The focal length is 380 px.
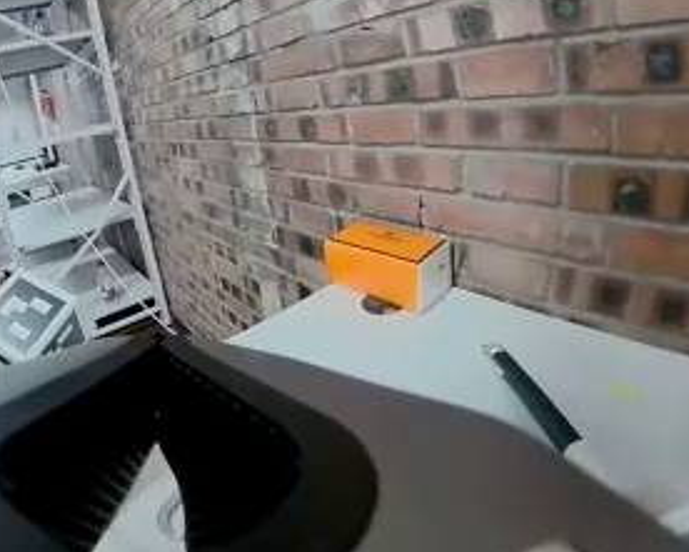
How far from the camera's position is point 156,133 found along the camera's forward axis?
3.636ft

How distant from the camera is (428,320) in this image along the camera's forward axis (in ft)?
1.654

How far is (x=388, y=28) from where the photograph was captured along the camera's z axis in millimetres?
445

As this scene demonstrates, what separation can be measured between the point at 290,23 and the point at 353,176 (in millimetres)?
272

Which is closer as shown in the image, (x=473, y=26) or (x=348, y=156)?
(x=473, y=26)

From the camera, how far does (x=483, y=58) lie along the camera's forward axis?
397mm

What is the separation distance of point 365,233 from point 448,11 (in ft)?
1.028

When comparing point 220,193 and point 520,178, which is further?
point 220,193

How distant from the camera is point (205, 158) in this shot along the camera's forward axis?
3.035 feet

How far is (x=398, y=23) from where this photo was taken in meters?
0.433

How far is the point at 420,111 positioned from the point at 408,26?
0.107 metres

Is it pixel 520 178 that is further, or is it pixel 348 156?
pixel 348 156

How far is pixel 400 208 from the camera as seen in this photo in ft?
1.886

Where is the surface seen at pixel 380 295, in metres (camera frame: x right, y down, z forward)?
(0.048, 0.027, 0.548)

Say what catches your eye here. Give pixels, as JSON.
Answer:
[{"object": "shelving rack", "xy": [48, 126]}]

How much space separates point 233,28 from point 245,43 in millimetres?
51

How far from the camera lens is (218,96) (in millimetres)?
759

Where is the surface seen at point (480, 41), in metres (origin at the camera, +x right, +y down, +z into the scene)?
(0.169, -0.238, 0.388)
